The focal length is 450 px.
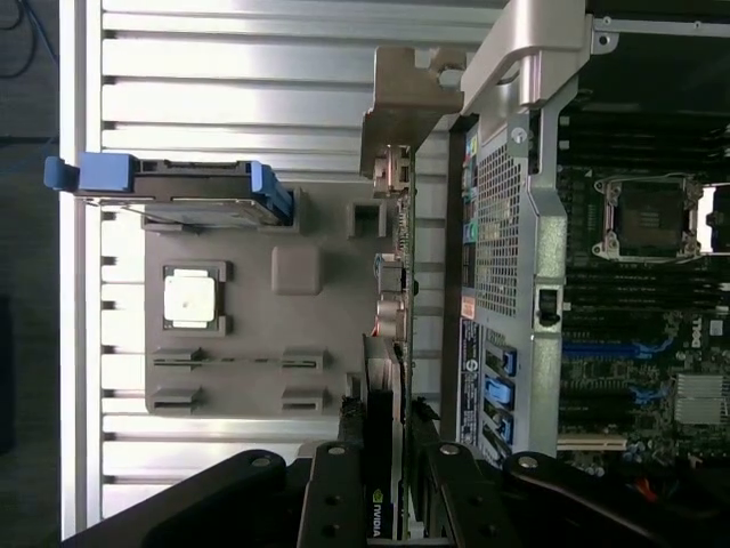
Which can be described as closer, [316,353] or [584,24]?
[584,24]

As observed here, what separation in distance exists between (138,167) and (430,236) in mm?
247

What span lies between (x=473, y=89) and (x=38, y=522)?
63.17 inches

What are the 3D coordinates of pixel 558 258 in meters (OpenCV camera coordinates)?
(0.104, -0.011, 0.240)

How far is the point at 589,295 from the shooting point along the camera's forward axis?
1.288 ft

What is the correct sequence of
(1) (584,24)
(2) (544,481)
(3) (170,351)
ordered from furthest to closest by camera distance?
(3) (170,351), (1) (584,24), (2) (544,481)

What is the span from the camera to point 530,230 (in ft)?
0.81

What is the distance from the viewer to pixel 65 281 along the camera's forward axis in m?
0.39

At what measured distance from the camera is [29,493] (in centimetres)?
125.9

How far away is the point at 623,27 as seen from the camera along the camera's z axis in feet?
0.78

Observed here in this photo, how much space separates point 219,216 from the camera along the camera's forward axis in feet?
1.02

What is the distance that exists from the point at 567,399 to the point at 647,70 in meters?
0.27

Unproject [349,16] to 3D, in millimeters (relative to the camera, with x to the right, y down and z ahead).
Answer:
(-13, -234, 398)

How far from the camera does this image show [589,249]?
0.39 metres

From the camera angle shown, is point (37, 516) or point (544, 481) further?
point (37, 516)

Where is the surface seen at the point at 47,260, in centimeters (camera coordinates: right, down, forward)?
(-88.9, -5.2, 124.6)

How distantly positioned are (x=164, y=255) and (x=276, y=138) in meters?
0.14

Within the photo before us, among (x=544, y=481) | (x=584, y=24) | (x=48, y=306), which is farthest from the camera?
(x=48, y=306)

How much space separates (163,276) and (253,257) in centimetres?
7.7

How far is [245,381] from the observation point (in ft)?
1.31

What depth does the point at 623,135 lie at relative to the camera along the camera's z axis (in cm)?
38.8

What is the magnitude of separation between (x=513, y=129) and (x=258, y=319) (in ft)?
0.85
